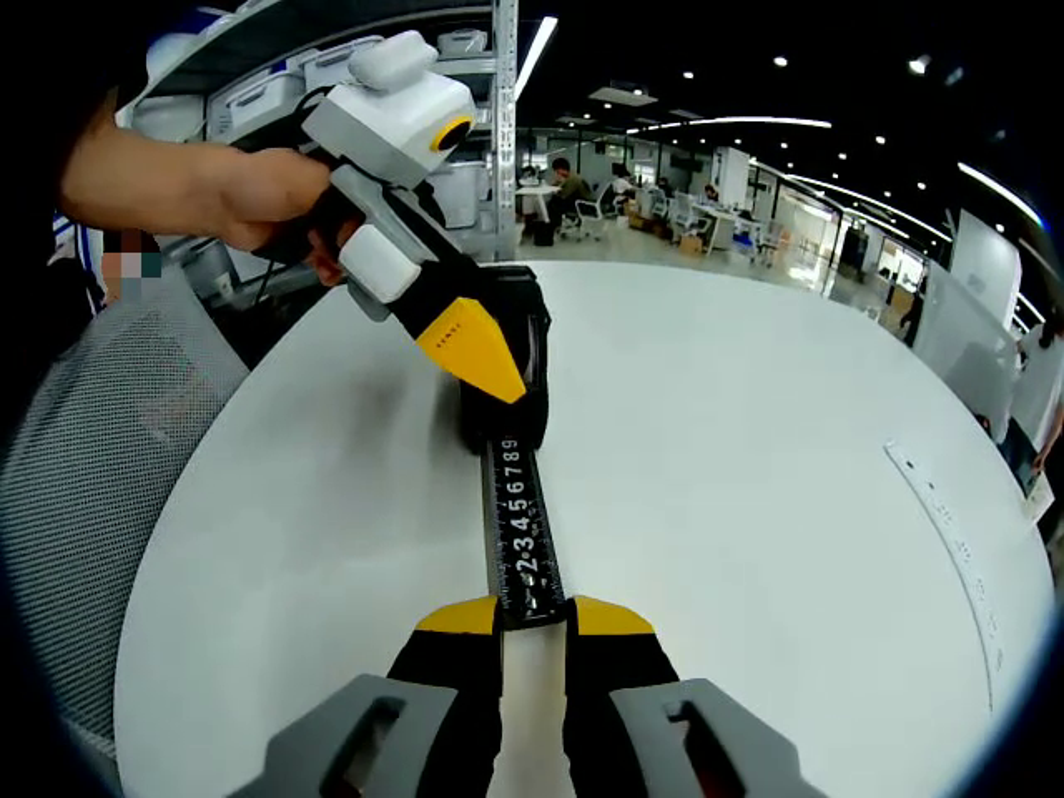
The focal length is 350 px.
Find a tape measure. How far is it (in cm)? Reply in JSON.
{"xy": [522, 564], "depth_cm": 12.1}
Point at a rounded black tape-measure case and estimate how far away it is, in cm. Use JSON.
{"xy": [511, 295], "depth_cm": 15.4}
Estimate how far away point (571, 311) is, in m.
0.34
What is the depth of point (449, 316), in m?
0.13
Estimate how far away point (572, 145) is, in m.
4.29
